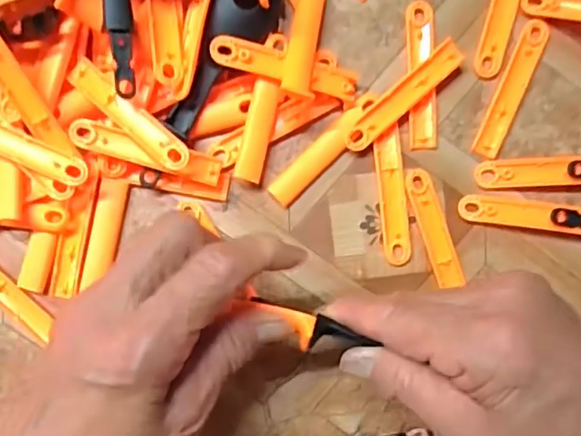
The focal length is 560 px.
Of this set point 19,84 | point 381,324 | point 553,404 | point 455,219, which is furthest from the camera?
point 455,219

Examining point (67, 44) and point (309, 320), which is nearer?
point (309, 320)

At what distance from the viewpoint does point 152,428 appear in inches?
7.81

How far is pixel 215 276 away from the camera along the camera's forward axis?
20.3cm

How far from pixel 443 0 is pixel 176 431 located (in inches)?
10.22

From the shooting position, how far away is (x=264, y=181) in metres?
0.31

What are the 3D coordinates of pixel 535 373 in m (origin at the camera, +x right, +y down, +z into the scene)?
(0.083, 0.053, 0.183)

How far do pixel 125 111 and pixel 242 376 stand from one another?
14.9 centimetres

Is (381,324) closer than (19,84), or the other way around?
(381,324)

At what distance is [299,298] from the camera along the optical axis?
11.90 inches

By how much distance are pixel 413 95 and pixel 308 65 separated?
0.06 metres

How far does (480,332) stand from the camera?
191 mm

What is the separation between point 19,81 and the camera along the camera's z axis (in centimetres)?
27.5

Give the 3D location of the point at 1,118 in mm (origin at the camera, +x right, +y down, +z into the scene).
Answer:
(-143, -48, 287)

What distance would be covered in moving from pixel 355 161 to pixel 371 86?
0.04m

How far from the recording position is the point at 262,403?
295mm

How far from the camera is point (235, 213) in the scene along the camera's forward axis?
0.30m

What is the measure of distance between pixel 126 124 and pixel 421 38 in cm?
16.0

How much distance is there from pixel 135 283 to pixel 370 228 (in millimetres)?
142

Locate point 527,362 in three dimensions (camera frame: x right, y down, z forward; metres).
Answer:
(0.080, 0.049, 0.182)

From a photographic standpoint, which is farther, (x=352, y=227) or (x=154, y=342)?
(x=352, y=227)

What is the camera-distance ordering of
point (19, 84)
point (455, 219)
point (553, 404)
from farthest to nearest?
point (455, 219) > point (19, 84) > point (553, 404)

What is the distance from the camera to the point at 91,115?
29.5 cm
